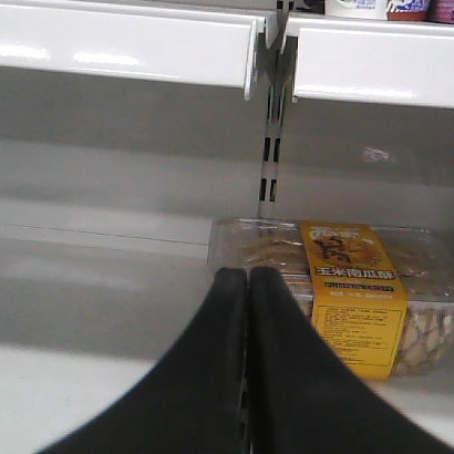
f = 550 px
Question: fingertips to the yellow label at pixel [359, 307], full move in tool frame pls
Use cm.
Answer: right 8.9 / down 18.2 / forward 26.1

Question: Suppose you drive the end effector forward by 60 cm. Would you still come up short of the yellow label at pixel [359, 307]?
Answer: nope

